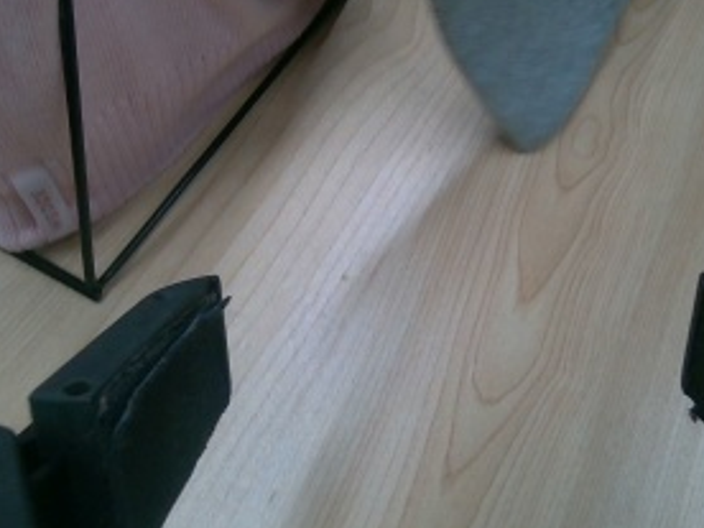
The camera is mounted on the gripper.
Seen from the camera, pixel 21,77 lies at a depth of 146 mm.
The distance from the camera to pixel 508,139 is 238 mm.
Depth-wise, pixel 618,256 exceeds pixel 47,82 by 66 mm.
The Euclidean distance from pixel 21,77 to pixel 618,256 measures 208 mm.
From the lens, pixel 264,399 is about 192 mm away.
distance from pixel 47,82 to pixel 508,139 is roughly 172 mm
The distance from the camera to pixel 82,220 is 182 mm.
